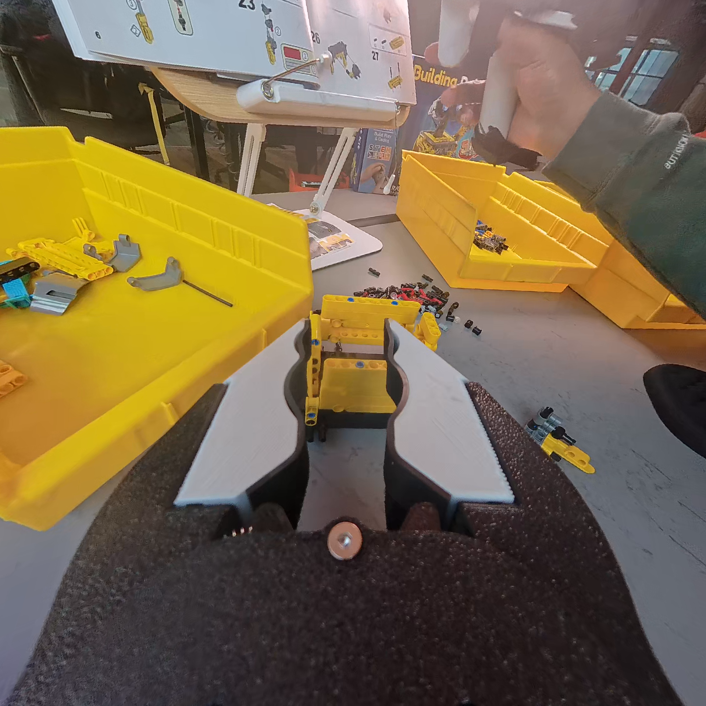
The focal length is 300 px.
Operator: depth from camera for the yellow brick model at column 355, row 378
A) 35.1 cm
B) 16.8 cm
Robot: B
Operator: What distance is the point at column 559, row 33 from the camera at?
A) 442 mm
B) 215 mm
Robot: B
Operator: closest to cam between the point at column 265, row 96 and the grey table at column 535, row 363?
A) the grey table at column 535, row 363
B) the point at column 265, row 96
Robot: B
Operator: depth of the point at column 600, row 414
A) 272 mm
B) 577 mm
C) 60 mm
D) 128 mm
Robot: A
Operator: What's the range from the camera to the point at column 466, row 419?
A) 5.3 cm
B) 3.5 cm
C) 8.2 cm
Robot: C
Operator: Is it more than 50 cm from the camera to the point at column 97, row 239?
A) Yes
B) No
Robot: B
